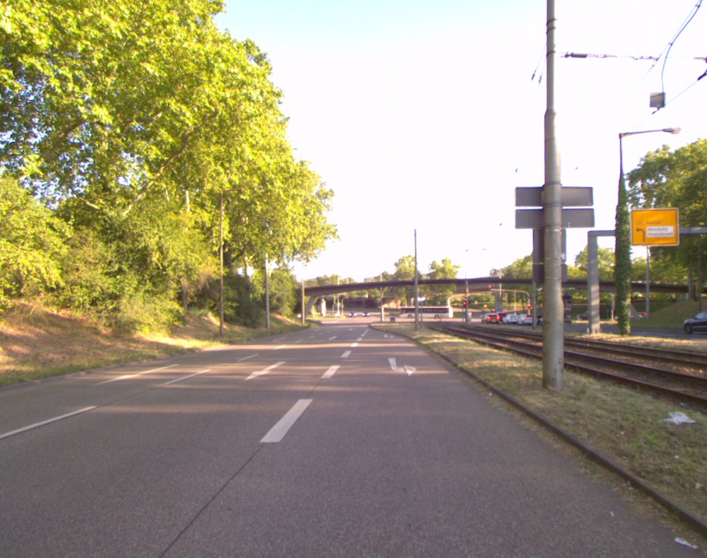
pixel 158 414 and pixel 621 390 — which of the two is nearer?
pixel 158 414

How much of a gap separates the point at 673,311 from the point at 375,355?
4885 cm

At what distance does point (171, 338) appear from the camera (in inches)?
1088

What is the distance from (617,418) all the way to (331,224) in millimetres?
64952

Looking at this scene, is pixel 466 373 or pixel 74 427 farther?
pixel 466 373

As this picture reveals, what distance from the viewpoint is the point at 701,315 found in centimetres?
4314

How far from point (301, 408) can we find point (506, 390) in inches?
152

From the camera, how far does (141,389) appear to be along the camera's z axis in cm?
1184

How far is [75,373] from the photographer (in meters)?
14.7

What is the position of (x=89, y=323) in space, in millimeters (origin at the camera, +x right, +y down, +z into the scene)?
(-12594, 2182, 23452)

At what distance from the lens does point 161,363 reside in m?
19.0

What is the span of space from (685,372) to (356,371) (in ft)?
28.4

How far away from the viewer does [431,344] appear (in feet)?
71.7

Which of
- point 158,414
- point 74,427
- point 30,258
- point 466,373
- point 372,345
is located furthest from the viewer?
point 372,345

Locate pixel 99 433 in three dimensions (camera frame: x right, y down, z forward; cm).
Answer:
(-384, 235, 729)

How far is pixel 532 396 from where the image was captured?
27.0 feet

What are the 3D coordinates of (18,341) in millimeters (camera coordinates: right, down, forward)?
(-11876, 2288, 17491)

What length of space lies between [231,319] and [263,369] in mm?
28895

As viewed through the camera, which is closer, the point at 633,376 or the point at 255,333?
the point at 633,376

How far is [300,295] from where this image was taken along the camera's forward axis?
6993 cm

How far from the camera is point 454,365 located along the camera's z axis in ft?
44.2

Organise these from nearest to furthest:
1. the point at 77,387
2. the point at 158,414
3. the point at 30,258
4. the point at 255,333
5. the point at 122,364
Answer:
the point at 158,414 < the point at 77,387 < the point at 30,258 < the point at 122,364 < the point at 255,333

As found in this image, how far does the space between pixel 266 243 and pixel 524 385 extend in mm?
38903
